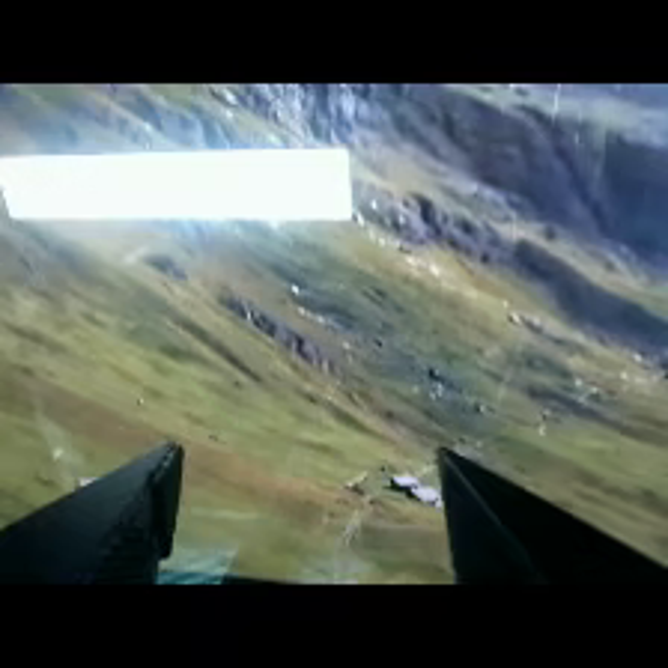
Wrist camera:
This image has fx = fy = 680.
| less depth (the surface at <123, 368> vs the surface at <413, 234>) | The surface at <413, 234> |
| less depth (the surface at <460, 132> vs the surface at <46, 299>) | The surface at <460, 132> |
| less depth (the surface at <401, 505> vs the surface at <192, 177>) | The surface at <192, 177> |
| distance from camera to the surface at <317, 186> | 11 inches |
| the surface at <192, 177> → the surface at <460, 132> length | 4 inches |
